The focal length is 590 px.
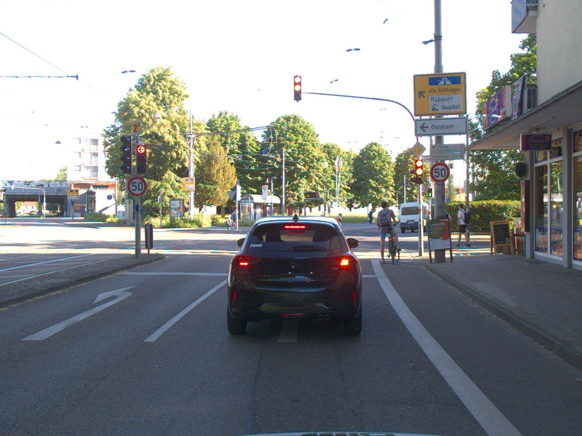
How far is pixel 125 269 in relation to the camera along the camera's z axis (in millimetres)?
14891

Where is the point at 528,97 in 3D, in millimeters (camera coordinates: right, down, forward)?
(7061, -3421, 17126)

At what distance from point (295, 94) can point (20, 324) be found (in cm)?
1419

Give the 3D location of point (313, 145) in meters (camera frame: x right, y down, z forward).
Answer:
(2.96, -9.04, 76.39)

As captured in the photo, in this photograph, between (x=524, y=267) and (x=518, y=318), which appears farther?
(x=524, y=267)

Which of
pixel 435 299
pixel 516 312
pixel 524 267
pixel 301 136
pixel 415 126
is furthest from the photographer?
pixel 301 136

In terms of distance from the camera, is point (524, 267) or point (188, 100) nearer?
point (524, 267)

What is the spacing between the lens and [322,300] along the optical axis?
6.88m

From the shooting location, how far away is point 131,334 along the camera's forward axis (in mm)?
7409

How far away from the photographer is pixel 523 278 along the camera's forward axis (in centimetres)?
1173

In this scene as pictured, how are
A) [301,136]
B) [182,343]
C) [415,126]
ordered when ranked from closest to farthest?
[182,343] → [415,126] → [301,136]

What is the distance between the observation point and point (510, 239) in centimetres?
1882

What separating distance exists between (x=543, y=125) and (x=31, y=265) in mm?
13991

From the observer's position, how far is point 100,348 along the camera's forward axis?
21.6ft

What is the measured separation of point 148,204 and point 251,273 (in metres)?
55.0

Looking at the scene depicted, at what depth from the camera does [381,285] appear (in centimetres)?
1220

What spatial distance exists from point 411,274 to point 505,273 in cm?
234

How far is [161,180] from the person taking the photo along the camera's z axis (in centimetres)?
6217

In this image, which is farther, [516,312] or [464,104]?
[464,104]

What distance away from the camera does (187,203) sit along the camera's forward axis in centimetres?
6449

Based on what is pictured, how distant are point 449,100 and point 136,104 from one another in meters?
44.9

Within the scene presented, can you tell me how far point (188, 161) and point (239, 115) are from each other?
20.3 metres

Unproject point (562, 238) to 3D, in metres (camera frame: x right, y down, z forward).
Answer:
(6.72, 0.49, 14.28)
